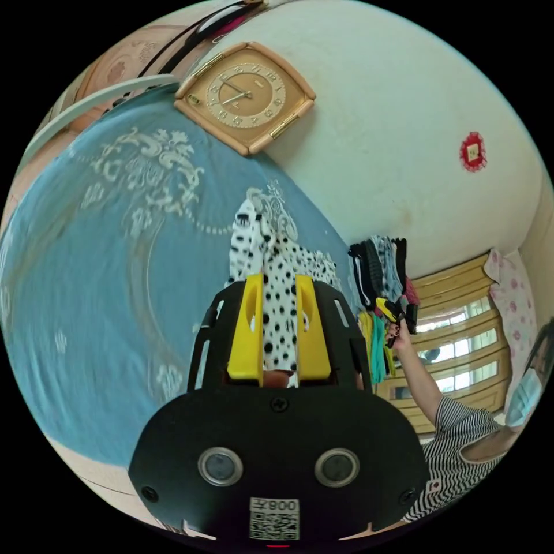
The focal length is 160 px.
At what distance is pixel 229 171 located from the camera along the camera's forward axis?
46.1 centimetres

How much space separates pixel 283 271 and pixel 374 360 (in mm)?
799

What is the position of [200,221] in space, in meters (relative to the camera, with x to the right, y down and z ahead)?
(-0.190, -0.144, 0.346)

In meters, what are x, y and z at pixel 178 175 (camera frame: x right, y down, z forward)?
(-0.261, -0.273, 0.313)

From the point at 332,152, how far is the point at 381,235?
0.835 m

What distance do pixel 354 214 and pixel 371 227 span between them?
0.225 metres

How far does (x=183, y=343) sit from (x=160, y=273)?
13.7 cm

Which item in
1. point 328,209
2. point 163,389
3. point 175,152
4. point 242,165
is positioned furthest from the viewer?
point 328,209

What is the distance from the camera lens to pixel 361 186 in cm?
82.2

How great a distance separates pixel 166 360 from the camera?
0.221 meters

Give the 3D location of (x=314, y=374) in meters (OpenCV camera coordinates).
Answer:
(0.015, 0.040, 0.063)

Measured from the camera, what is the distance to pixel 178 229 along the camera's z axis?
29.8cm

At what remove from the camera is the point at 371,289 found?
3.466 feet

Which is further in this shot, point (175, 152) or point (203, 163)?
point (203, 163)

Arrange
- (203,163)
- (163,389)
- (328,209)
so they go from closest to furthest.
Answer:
(163,389) → (203,163) → (328,209)

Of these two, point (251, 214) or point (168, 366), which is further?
point (251, 214)

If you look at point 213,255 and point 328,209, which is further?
point 328,209

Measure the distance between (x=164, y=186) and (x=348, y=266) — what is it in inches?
47.79

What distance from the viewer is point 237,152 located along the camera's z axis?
1.679 feet

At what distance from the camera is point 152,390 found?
0.182m

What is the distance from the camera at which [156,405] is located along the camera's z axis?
0.574 feet

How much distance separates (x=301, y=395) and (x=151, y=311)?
291 millimetres

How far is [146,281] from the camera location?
0.759 ft
